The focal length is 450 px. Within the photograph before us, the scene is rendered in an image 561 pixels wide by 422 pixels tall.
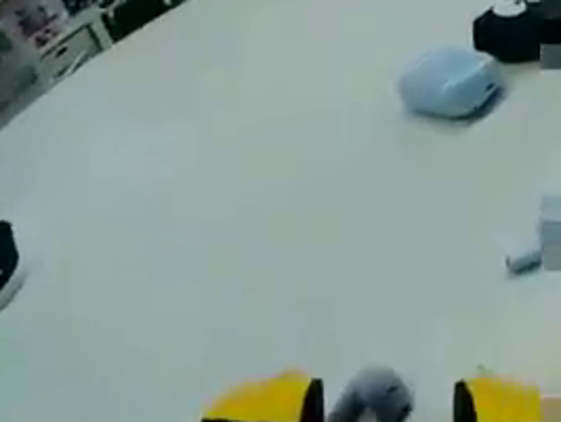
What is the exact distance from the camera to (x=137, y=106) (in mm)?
462

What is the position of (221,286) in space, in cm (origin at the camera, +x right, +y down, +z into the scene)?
(-2.8, 3.5, 20.3)

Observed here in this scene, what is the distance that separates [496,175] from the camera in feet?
0.58

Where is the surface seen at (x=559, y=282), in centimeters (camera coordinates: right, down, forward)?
(9.3, 2.7, 12.8)

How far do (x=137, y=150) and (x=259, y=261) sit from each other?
210 millimetres

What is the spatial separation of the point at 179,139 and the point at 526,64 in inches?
10.12

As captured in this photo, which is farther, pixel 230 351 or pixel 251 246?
pixel 251 246

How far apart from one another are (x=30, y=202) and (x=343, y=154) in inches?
13.53

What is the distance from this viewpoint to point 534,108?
0.20 m

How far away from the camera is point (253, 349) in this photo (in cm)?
16.9

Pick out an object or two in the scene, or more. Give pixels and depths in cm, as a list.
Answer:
- lilac earbud [368, 402]: 12.6 cm
- white table [188, 206]: 26.4 cm
- light blue case [448, 82]: 20.8 cm

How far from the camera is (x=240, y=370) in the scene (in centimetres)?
16.4

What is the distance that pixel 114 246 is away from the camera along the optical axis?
10.61 inches

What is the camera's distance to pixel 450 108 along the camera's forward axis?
0.21 metres

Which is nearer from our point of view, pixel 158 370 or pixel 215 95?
pixel 158 370

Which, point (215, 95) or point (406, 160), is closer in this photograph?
point (406, 160)

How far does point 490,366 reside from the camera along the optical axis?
0.399ft

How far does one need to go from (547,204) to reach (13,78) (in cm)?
147.3
